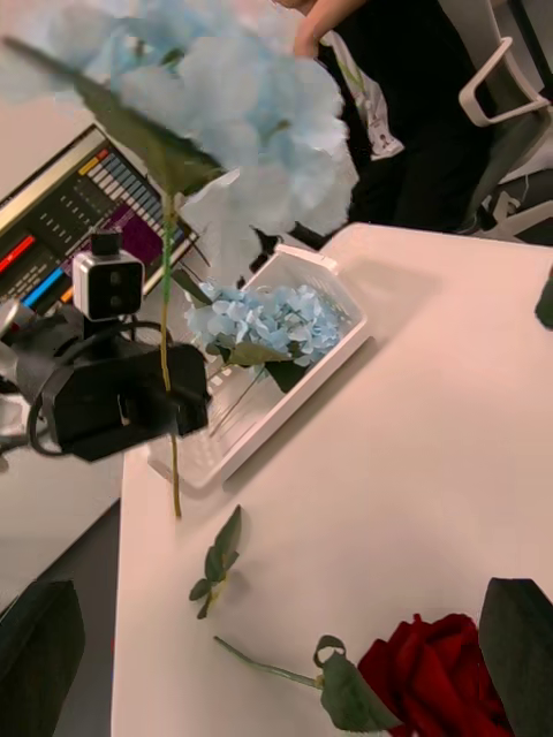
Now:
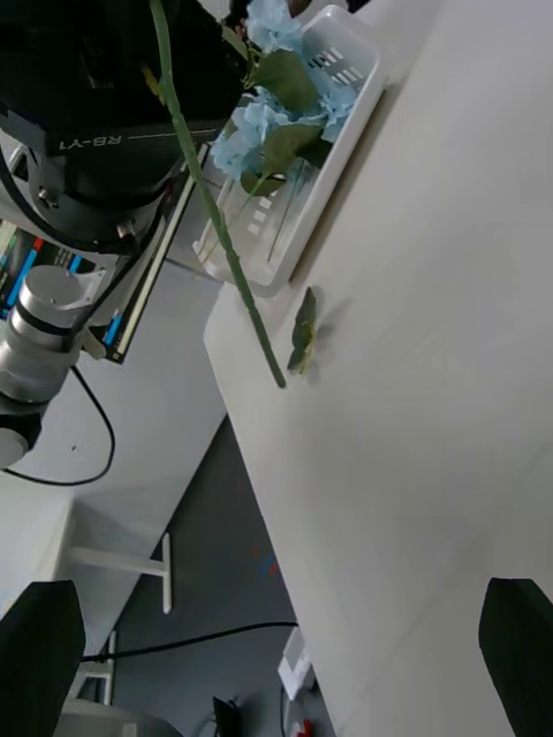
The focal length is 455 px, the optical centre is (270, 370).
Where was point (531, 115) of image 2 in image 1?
[480, 508]
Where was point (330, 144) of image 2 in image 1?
[300, 371]
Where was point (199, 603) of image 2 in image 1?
hidden
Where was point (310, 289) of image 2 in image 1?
[239, 509]
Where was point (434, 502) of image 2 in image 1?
out of view
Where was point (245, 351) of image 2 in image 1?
[157, 526]
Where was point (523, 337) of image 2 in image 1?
out of view
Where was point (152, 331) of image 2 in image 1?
hidden
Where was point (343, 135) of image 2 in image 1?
[314, 374]
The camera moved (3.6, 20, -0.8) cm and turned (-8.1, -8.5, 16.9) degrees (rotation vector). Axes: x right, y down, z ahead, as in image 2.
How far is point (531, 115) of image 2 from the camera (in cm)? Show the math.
Match in image 1: (480, 508)
Lens distortion: small
Without the rotation = (480, 508) rotated by (8.1, 8.5, -16.9) degrees = (586, 369)
Disparity in y = 369 - 115 = 254 px
Pixels from centre = 369 - 370 = -1 px
Depth = (focal length * move down - pixels from centre * move ahead) / disparity = (455 * 20 - (-1) * (-0.8)) / 254 = (9100 - 0.8) / 254 = 9099.2 / 254 = 35.8 cm
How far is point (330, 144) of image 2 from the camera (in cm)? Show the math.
Match in image 1: (300, 371)
Lens distortion: small
Without the rotation = (300, 371) rotated by (8.1, 8.5, -16.9) degrees = (358, 287)
Disparity in y = 287 - 144 = 143 px
Pixels from centre = 287 - 370 = -83 px
Depth = (focal length * move down - pixels from centre * move ahead) / disparity = (455 * 20 - (-83) * (-0.8)) / 143 = (9100 - 66.4) / 143 = 9033.6 / 143 = 63.2 cm
